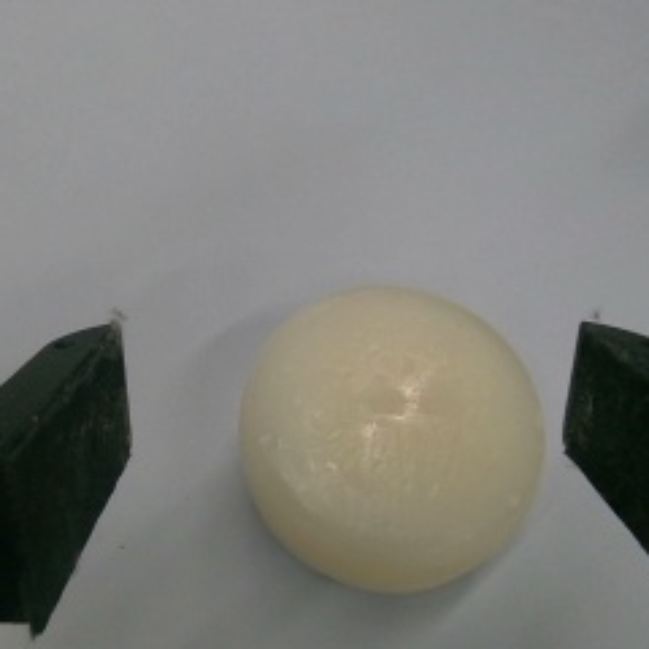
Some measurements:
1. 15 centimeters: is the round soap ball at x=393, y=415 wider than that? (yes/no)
No.
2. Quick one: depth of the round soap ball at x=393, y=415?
Relative to the camera, the round soap ball at x=393, y=415 sits at a depth of 12.1 centimeters.
